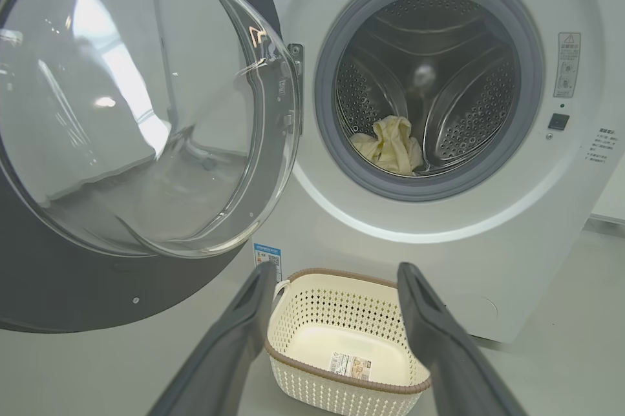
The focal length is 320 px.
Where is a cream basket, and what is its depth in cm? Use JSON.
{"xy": [337, 315], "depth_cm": 66.5}
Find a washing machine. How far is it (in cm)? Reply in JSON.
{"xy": [145, 121], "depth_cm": 28.1}
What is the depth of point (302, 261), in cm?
67.7
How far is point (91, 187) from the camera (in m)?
0.257
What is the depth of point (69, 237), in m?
0.260
